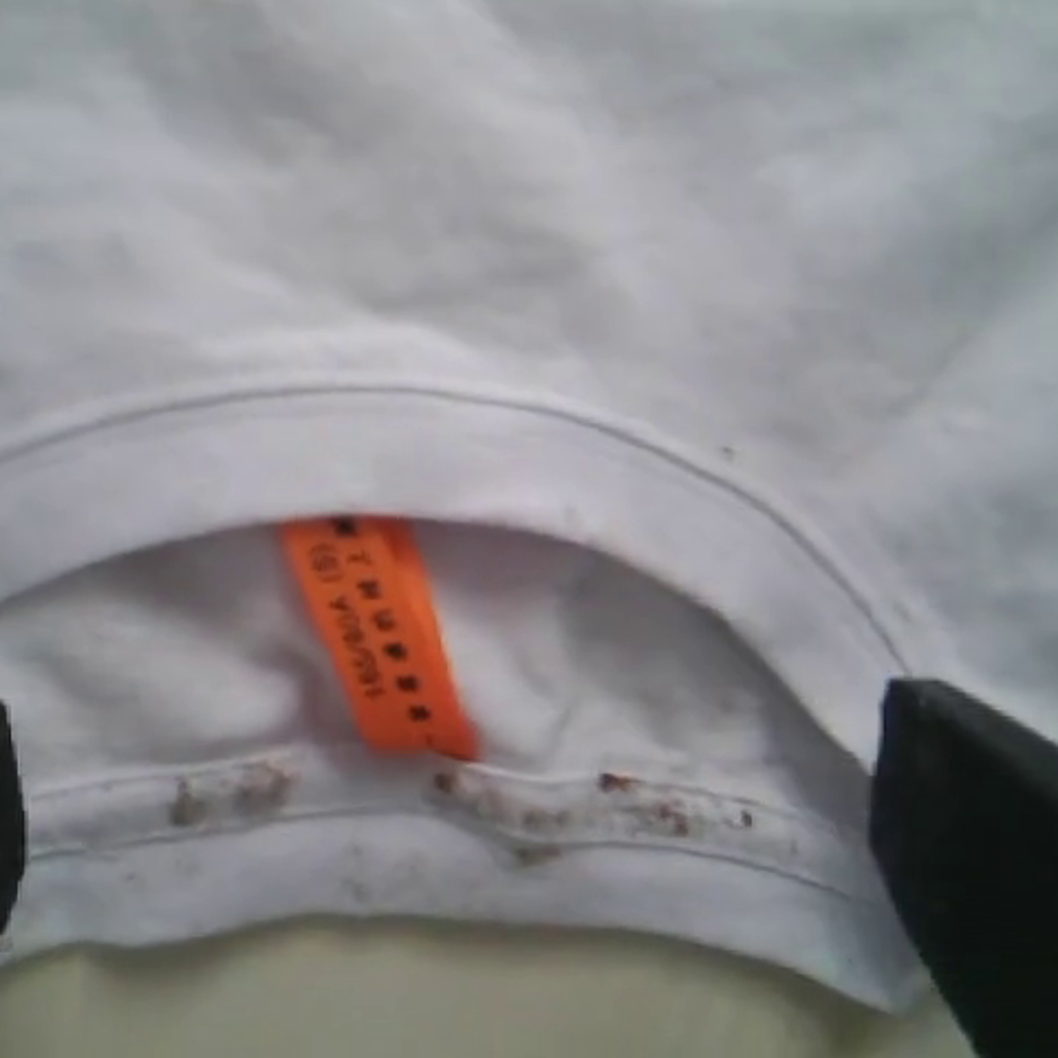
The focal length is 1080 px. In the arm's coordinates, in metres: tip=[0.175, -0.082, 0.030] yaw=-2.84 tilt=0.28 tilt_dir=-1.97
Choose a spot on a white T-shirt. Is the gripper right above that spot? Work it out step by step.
White T-shirt: pixel (717, 314)
Where the gripper would land: (400, 671)
Error right in the picture ~ 0.048 m
Error up in the picture ~ 0.050 m
Picture right, in the arm's axes = (cos(yaw), sin(yaw)) = (cos(-2.84), sin(-2.84)) = (-0.955, -0.297)
Picture up, in the arm's axes = (-sin(yaw), cos(yaw)) = (0.297, -0.955)
Move = error right * picture right + error up * picture up = 0.048 * (-0.955, -0.297) + 0.050 * (0.297, -0.955) = (-0.031, -0.062) m
Target = tip + move = (0.175, -0.082) + (-0.031, -0.062) = (0.144, -0.144) m
Length of the move = sqrt((-0.031)**2 + (-0.062)**2) = 0.069 m
Lined up (within 0.02 m)? 0.069 >= 0.02, so no
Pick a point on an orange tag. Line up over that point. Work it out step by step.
Orange tag: pixel (360, 571)
Where the gripper would land: (400, 671)
Error right in the picture ~ -0.006 m
Error up in the picture ~ 0.014 m
Picture right, in the arm's axes = (cos(yaw), sin(yaw)) = (cos(-2.84), sin(-2.84)) = (-0.955, -0.297)
Picture up, in the arm's axes = (-sin(yaw), cos(yaw)) = (0.297, -0.955)
Move = error right * picture right + error up * picture up = -0.006 * (-0.955, -0.297) + 0.014 * (0.297, -0.955) = (0.010, -0.012) m
Target = tip + move = (0.175, -0.082) + (0.010, -0.012) = (0.185, -0.094) m
Length of the move = sqrt(0.010**2 + (-0.012)**2) = 0.016 m
Already lined up (within 0.02 m)? 0.016 < 0.02, so yes
